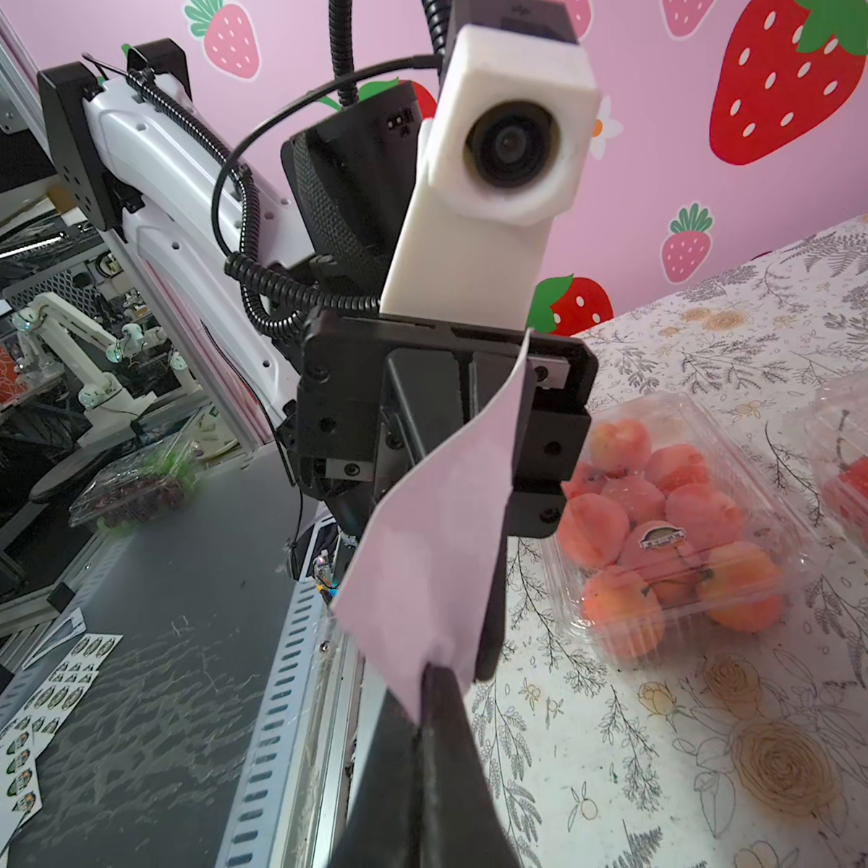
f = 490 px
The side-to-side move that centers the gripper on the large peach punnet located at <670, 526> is 152 mm to the right.
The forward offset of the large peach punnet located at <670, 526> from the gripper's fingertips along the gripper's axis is 179 mm.
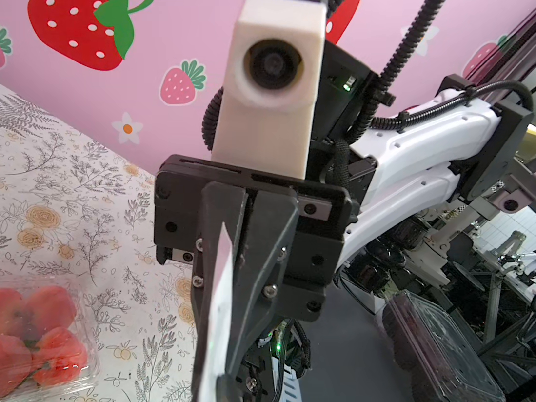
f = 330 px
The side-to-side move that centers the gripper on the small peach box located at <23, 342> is 146 mm to the left.
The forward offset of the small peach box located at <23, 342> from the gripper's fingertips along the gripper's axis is 111 mm.
